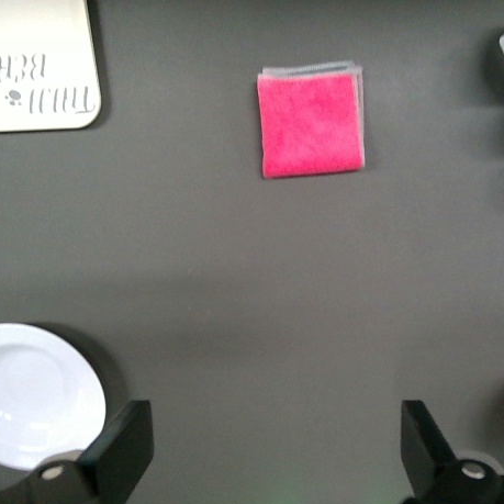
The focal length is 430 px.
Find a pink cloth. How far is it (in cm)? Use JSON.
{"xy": [311, 109], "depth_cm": 49.0}
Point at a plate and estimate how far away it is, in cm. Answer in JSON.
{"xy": [23, 398], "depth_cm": 59.1}
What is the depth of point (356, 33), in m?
0.48
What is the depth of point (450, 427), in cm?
60.2
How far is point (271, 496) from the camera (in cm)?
63.1
